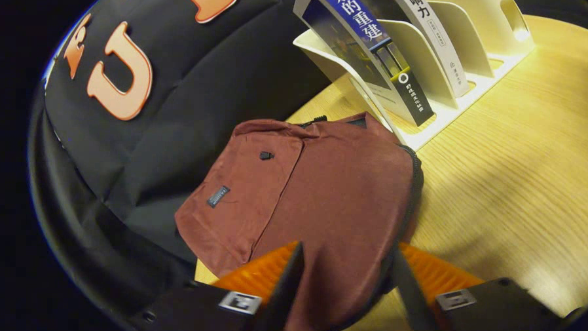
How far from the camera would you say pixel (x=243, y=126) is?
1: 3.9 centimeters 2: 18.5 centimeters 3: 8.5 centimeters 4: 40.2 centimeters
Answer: 4
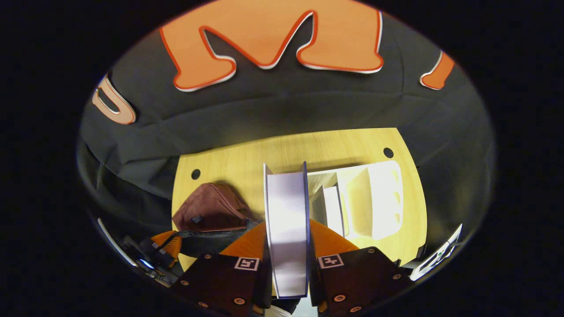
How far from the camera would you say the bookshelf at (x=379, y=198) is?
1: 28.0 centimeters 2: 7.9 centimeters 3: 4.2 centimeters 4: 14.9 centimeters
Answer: 1
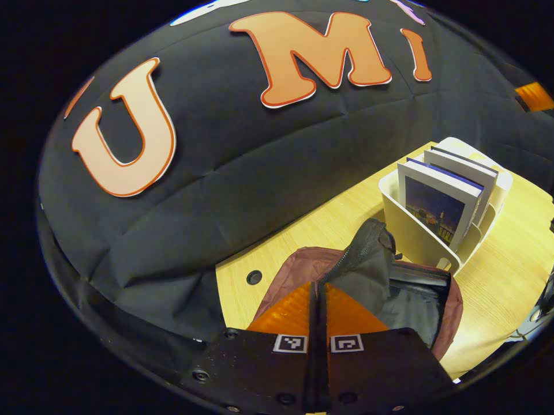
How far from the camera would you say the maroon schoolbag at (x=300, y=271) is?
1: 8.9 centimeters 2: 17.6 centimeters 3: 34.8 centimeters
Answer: 3
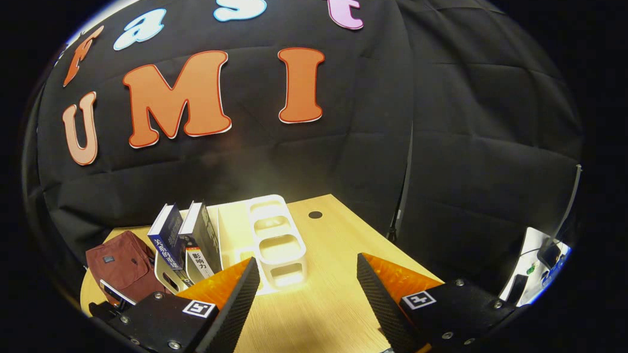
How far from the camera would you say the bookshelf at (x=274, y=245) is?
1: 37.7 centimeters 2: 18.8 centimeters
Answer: 1
